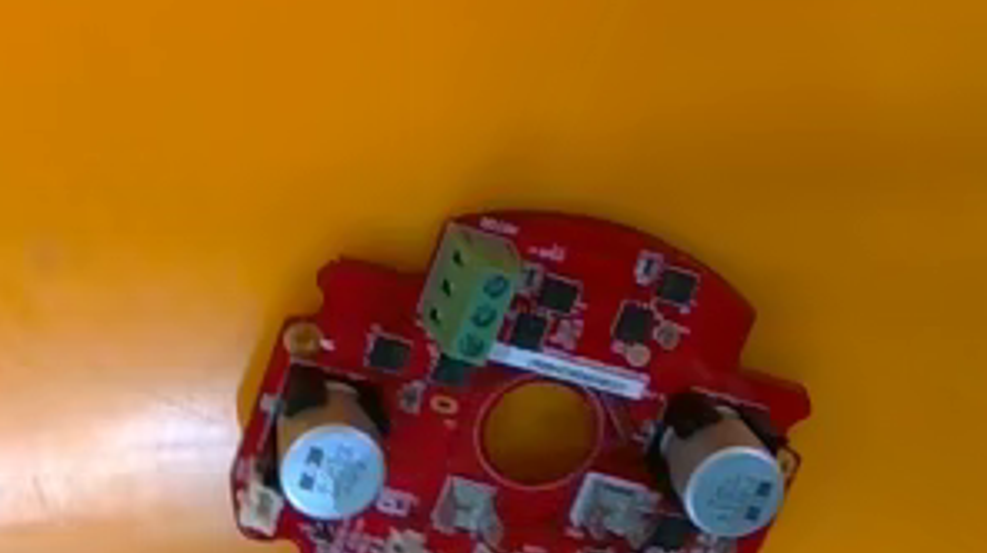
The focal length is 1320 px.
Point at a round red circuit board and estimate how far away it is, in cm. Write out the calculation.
Location: (471, 511)
Edges: (257, 382), (764, 534)
Span in pixels = sqrt((764 - 257)^2 + (534 - 382)^2) = 529 px
Real span ≈ 8.3 cm
Depth = focal length * real span / span in pixels = 1320 * 8.3 / 529 = 20.7 cm
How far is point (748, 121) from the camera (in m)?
0.201
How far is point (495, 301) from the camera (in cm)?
19.4
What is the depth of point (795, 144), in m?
0.203
